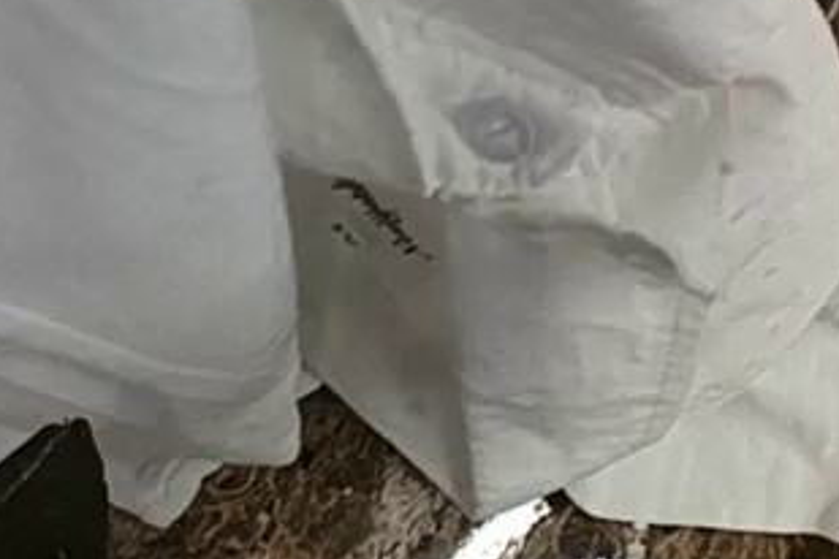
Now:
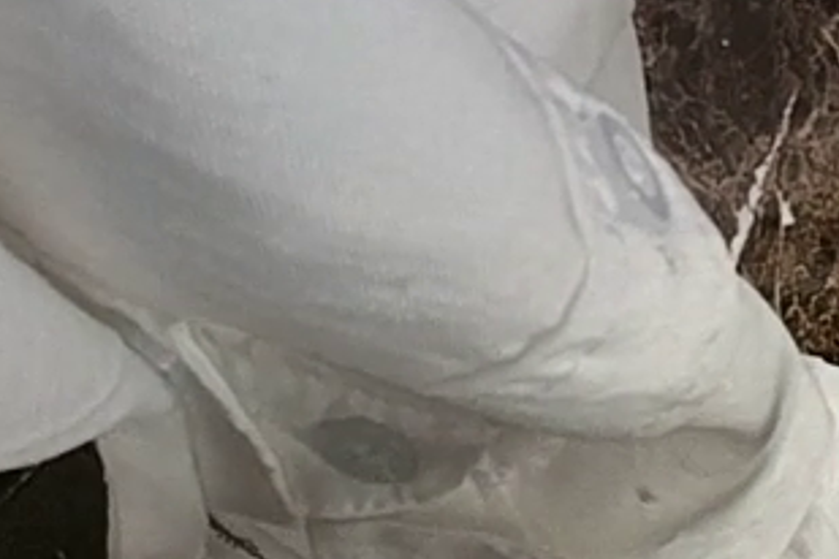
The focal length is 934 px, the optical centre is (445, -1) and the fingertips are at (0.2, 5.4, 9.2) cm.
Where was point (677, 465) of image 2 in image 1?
[749, 132]
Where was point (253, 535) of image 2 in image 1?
[397, 210]
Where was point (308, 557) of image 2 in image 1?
[441, 236]
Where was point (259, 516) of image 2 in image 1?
[399, 188]
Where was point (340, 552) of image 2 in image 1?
[466, 231]
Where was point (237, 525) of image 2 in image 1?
[384, 199]
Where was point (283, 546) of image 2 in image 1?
[420, 223]
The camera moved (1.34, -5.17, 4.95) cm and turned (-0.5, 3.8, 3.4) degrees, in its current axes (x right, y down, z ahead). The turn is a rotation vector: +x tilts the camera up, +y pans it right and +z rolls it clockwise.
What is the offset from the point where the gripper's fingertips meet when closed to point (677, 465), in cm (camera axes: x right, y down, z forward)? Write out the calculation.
Match in image 1: (749, 132)
Lens distortion: too large to triangulate
Depth ≈ 14.3 cm
Right of the camera ≈ 4.0 cm
Down from the camera ≈ 8.0 cm
Offset = (right, down, depth) - fingertips = (4.0, 8.0, 14.3) - (0.2, 5.4, 9.2) = (3.8, 2.6, 5.1) cm
Would the fingertips close on that exact spot? no
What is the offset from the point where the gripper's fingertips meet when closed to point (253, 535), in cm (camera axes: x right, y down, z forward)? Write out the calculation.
Match in image 1: (397, 210)
Lens distortion: too large to triangulate
Depth ≈ 14.8 cm
Right of the camera ≈ -3.5 cm
Down from the camera ≈ 9.8 cm
Offset = (right, down, depth) - fingertips = (-3.5, 9.8, 14.8) - (0.2, 5.4, 9.2) = (-3.7, 4.4, 5.6) cm
Would the fingertips close on that exact spot? no
